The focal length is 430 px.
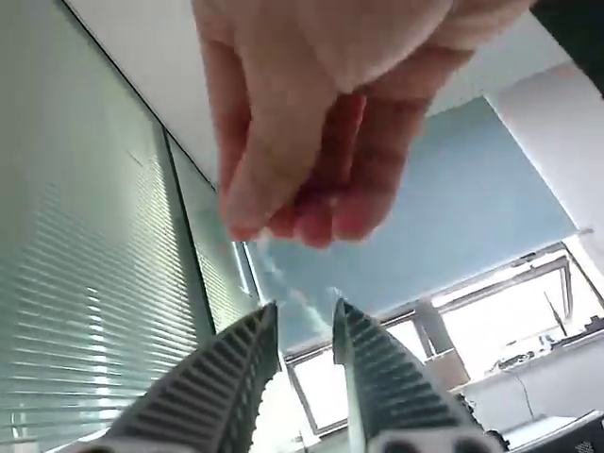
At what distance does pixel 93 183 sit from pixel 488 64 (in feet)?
6.13

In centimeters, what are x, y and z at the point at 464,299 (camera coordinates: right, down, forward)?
(90.3, 40.9, 225.5)

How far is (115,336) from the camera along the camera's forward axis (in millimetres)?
909

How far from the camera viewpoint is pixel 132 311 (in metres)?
1.00

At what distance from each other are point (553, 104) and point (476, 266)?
1.05 m

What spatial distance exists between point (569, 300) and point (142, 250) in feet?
6.80

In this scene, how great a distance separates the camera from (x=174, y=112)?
1776 mm

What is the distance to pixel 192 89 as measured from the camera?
171.1cm

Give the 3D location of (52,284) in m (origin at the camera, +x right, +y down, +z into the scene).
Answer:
(-0.442, 0.116, 0.795)

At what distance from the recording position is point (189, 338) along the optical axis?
1226 mm

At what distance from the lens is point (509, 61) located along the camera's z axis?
2080mm

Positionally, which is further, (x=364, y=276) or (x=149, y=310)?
(x=364, y=276)

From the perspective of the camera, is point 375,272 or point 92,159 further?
point 375,272

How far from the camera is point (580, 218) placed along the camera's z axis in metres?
2.15

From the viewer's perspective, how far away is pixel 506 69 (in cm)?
210.9

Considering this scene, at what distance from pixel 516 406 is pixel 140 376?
1.78m

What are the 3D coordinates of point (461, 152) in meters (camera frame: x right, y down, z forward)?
(0.910, -0.372, 2.323)

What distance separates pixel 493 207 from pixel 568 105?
76.6cm

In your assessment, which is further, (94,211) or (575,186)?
(575,186)

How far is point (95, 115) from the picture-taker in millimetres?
1225

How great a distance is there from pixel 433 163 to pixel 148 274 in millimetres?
1709
